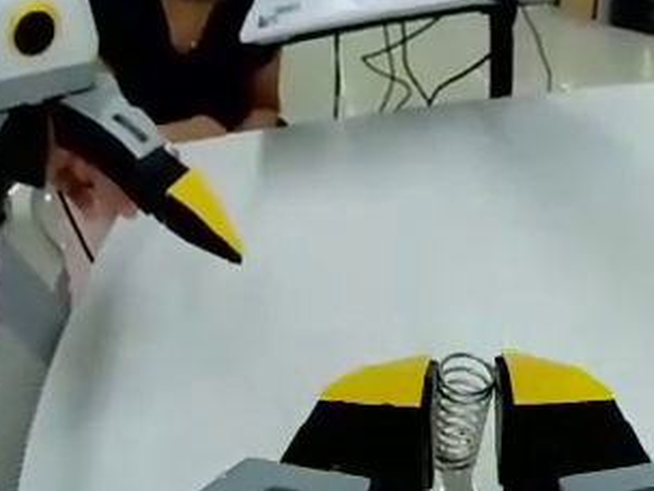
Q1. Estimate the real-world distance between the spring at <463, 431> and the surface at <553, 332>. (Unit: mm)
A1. 133

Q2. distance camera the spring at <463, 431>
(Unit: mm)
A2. 123

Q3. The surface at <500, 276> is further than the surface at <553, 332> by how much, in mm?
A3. 45

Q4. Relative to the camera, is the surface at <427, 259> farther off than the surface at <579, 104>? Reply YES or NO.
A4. NO

